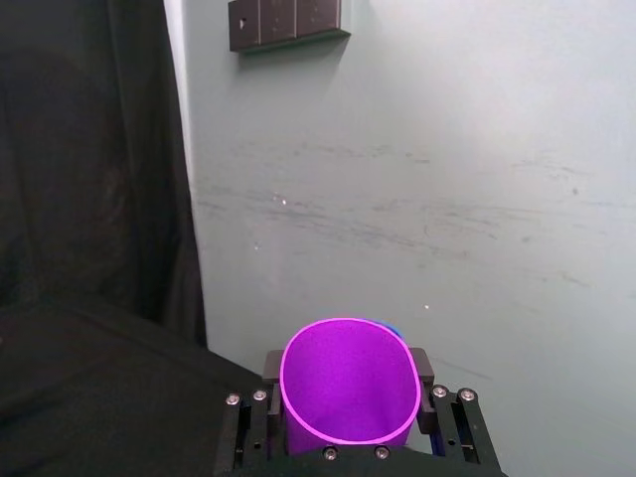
1. From the camera, how far is the surface at (180,295)? Roughly is fine. Say it as you would aloud.
One thousand sixteen millimetres
2. What's the camera's distance to the surface at (88,83)? Roughly is fine. Say it as you would aloud.
Seven hundred seventy-four millimetres
3. Compute the norm of the vector from the surface at (123,143) to the surface at (88,83). Roughly is fine. Say it as you would aloud.
One hundred thirty millimetres
